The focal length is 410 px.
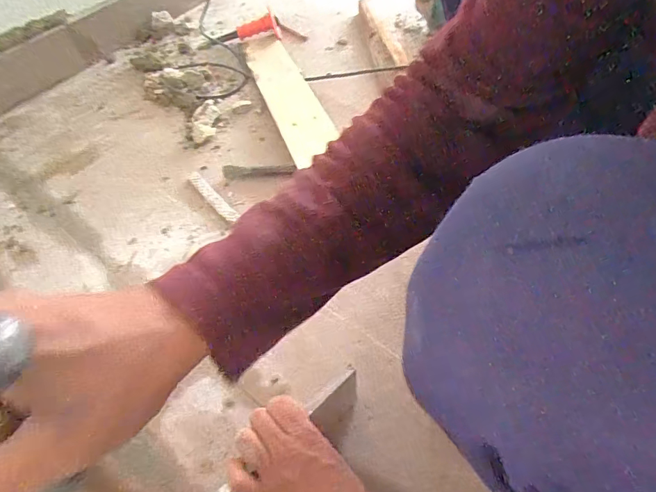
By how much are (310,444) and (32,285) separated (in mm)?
483

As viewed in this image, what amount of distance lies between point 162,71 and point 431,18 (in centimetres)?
56.6

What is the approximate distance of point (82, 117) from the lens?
0.777 metres

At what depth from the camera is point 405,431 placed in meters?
0.460

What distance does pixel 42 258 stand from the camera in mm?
609

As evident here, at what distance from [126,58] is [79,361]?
2.976ft

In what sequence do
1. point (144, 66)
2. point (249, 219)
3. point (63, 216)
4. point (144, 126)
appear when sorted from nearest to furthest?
1. point (249, 219)
2. point (63, 216)
3. point (144, 126)
4. point (144, 66)

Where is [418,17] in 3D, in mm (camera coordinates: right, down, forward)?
(201, -509, 940)

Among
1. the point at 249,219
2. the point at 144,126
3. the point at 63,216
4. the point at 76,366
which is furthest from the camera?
the point at 144,126

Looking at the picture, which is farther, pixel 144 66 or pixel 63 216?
pixel 144 66

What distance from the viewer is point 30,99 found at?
2.695 feet

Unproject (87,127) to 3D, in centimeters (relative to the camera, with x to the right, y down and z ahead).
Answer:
(-45.1, -22.2, 76.6)

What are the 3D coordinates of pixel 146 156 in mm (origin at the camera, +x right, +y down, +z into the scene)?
(-317, -155, 714)

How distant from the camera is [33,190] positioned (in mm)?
687

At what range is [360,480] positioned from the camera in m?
0.347

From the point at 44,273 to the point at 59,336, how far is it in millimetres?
529

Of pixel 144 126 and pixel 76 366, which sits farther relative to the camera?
pixel 144 126

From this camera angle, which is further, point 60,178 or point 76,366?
point 60,178

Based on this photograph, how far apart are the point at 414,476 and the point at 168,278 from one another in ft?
1.110

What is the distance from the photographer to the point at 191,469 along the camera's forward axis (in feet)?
1.414

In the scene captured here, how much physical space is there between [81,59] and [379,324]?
82.0 cm

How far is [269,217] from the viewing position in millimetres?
259

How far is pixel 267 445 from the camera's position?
1.156ft
